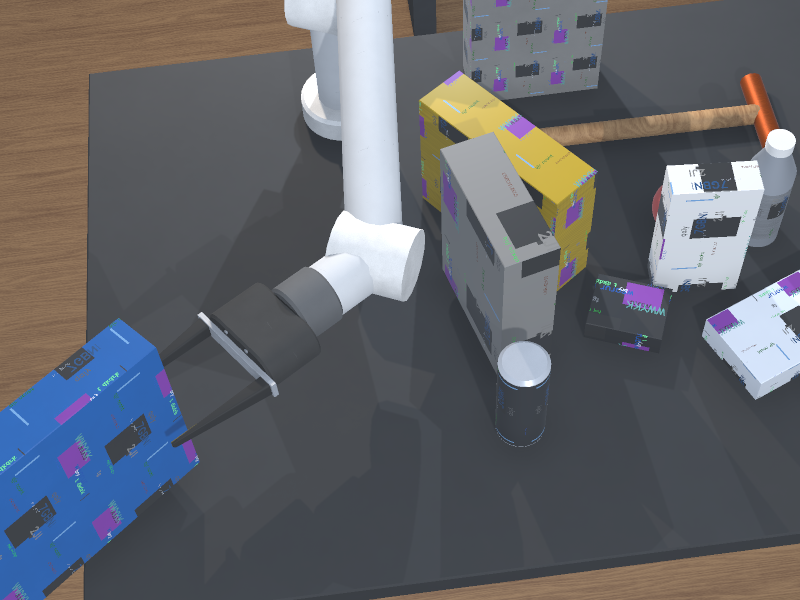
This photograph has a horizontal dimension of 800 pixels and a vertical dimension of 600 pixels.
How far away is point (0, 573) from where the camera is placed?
1257 mm

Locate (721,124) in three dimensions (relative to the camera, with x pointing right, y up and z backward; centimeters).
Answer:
(39.3, 21.4, -165.6)

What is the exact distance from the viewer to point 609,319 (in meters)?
1.488

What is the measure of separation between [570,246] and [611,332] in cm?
10.5

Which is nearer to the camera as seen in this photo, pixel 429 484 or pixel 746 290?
pixel 429 484

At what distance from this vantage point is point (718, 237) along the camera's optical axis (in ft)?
4.775

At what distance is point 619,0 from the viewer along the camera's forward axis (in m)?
3.016

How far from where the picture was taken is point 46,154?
2.830m

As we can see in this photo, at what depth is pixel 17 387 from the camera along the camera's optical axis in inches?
99.02

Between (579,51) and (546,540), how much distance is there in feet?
2.031

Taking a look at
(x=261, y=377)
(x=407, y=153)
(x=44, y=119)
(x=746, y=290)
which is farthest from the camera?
(x=44, y=119)

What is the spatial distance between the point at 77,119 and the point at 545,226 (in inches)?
70.25

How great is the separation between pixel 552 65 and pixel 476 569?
0.649 m

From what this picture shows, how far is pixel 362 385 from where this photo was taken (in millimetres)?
1488

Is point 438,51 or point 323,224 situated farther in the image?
point 438,51

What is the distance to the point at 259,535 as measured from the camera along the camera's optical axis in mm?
1393

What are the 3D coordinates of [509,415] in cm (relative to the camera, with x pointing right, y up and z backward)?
(11.2, -11.8, -138.5)
